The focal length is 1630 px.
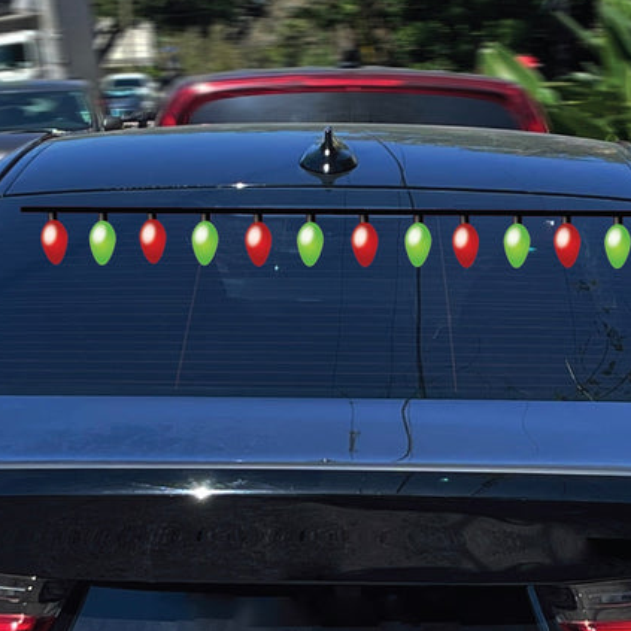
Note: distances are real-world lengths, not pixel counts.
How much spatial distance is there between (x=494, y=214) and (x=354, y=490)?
41.4 inches

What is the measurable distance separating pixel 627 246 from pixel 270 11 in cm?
5515

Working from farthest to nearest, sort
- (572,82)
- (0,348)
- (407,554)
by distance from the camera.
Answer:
(572,82), (0,348), (407,554)

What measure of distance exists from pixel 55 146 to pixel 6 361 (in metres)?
0.94

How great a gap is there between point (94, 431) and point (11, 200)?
92cm

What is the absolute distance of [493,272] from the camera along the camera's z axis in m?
3.09

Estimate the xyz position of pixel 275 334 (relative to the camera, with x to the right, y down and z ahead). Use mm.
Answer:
(-71, 34, 2893)

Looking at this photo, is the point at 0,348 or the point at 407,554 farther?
the point at 0,348

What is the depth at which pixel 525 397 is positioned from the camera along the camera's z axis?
270 cm

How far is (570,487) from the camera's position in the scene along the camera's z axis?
2.36m

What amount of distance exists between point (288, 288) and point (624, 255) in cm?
65

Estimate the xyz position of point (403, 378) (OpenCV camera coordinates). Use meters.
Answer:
(0.15, 0.11, 2.76)

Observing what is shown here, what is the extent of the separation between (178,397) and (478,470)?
572 millimetres

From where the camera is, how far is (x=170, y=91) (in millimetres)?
7941

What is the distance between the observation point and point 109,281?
3.08 m

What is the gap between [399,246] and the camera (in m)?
3.14

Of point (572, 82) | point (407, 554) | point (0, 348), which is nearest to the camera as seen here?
point (407, 554)

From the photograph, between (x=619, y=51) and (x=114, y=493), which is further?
(x=619, y=51)

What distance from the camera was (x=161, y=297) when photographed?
3.02 m

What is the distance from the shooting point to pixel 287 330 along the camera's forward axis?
291cm

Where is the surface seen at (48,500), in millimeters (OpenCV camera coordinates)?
(-386, 267, 2355)

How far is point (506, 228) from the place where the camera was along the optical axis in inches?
126

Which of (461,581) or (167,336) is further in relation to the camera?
(167,336)
